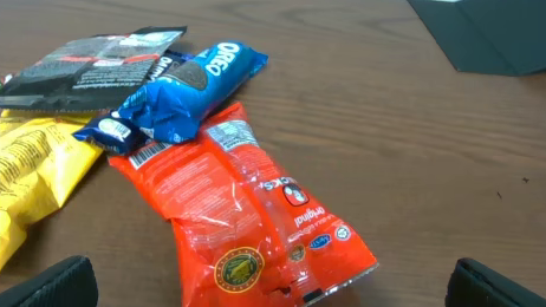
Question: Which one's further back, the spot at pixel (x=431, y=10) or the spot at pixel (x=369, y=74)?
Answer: The spot at pixel (x=431, y=10) is more distant.

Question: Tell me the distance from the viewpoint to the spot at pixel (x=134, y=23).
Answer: It's 43.9 centimeters away.

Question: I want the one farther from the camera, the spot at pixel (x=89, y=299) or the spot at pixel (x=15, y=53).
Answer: The spot at pixel (x=15, y=53), I'd say.

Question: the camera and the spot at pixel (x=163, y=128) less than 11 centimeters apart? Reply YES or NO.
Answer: NO

